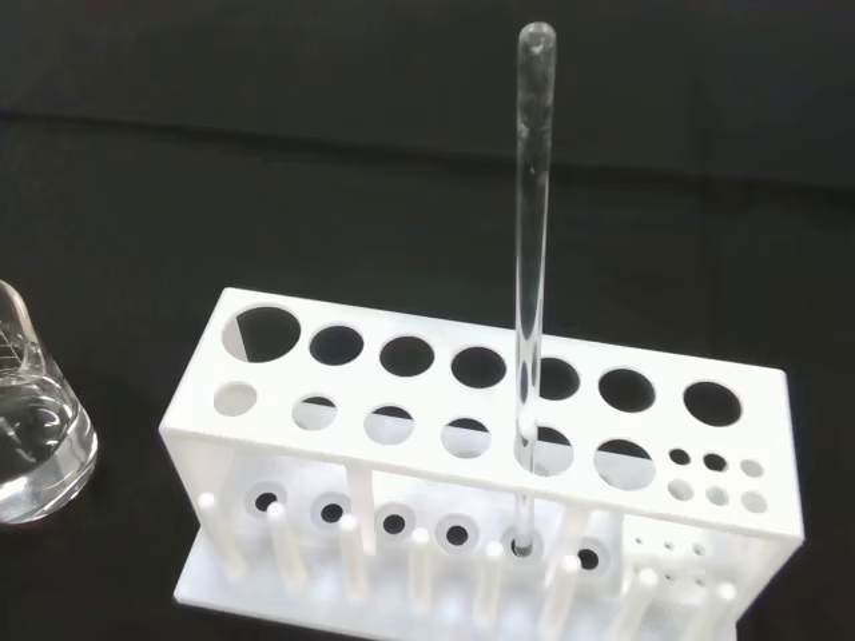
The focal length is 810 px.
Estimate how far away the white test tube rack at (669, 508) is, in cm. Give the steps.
True size ≈ 22.6 cm
Edges: (166, 443), (802, 538)
Size in the image = √((802 - 166)² + (538 - 443)²) = 643 px
Distance = focal length × true size / size in the image = 810 × 22.6 / 643 = 28.5 cm
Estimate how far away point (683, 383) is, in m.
0.31
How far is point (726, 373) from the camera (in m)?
0.32
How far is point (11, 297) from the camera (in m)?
0.32
